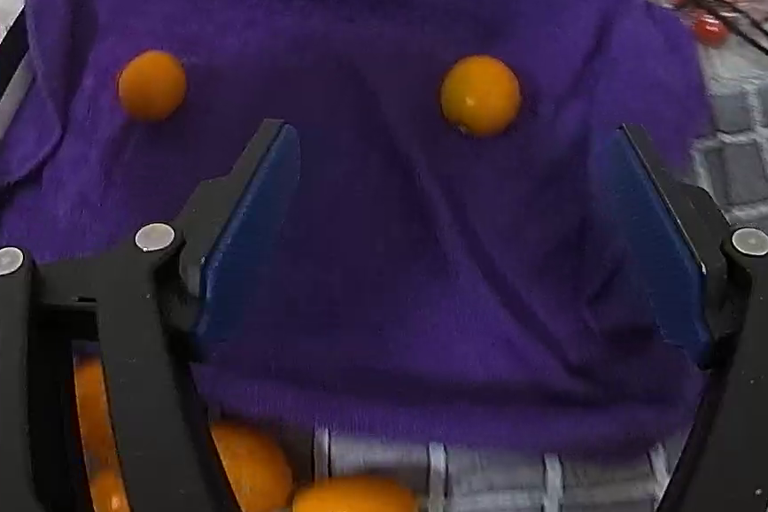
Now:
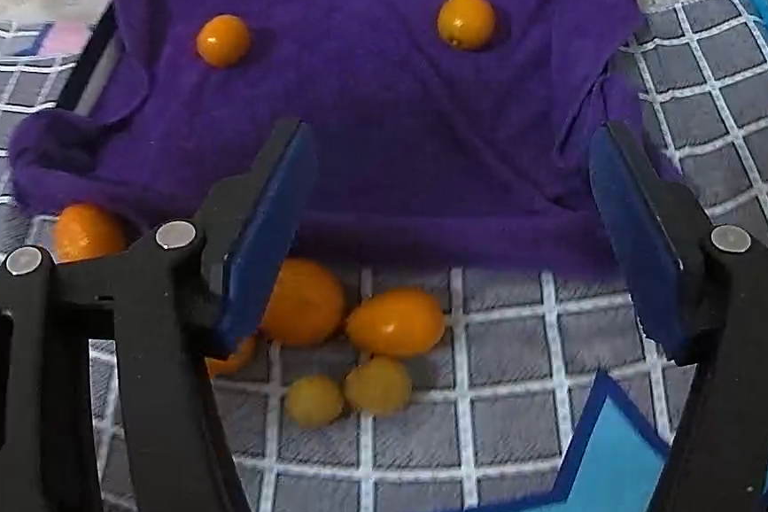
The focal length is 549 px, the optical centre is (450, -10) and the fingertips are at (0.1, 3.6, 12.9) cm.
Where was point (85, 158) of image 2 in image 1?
out of view
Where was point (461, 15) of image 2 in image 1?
[475, 90]
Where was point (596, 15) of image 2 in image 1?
[653, 99]
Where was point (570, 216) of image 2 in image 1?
[594, 391]
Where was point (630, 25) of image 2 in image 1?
[694, 117]
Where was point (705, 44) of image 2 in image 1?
out of view
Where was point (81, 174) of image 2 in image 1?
out of view
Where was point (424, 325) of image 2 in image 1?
out of view
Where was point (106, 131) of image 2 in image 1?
[10, 187]
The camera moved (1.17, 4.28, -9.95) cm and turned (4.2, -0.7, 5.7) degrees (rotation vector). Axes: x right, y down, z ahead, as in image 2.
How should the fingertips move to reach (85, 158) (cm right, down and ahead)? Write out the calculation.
Match in image 1: out of view, so can't triangulate
Estimated depth ≈ 26.5 cm
Right of the camera ≈ -22.0 cm
Down from the camera ≈ 10.1 cm
From the fingertips = (right, down, depth) − fingertips = (-22.0, 10.1, 26.5) − (0.1, 3.6, 12.9) = (-22.1, 6.5, 13.6) cm
Between the fingers? no
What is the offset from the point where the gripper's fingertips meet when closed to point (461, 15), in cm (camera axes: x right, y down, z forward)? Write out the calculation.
Match in image 1: (475, 90)
Lens distortion: small
Without the rotation = (475, 90) rotated by (-4.2, 0.7, -5.7) degrees = (494, 129)
Parallax in y = 129 − 15 = 114 px
Pixels from centre = 129 − (-10) = 139 px
Depth = (focal length × move down − pixels from centre × move ahead) ÷ parallax = (549 × 4.28 − 139 × (-9.95)) ÷ 114 = (2349.72 − (-1383.05)) ÷ 114 = 3732.77 ÷ 114 = 32.7 cm
Right of the camera = (x − centre x) × depth ÷ focal length = (461 − 450) × 32.7 ÷ 549 = 0.7 cm
Down from the camera = (y − centre y) × depth ÷ focal length = (15 − (-10)) × 32.7 ÷ 549 = 1.5 cm
From the fingertips = (right, down, depth) − fingertips = (0.7, 1.5, 32.7) − (0.1, 3.6, 12.9) = (0.6, -2.1, 19.8) cm
Between the fingers? no
